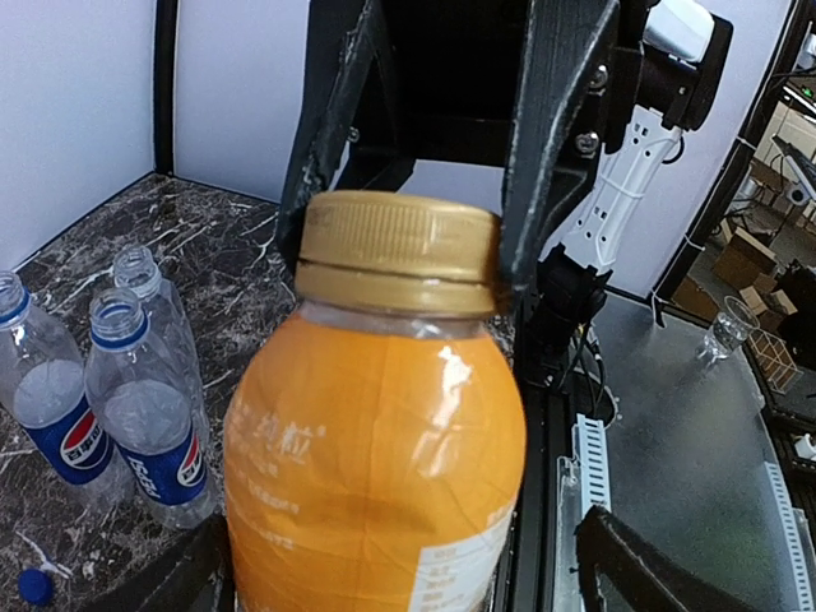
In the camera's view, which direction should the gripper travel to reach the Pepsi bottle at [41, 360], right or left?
left
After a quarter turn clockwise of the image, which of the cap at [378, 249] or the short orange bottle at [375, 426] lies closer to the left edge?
the short orange bottle
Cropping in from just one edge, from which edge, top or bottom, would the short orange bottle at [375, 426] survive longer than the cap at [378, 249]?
top
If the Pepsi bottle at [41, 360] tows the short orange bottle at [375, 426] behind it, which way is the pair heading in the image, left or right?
left
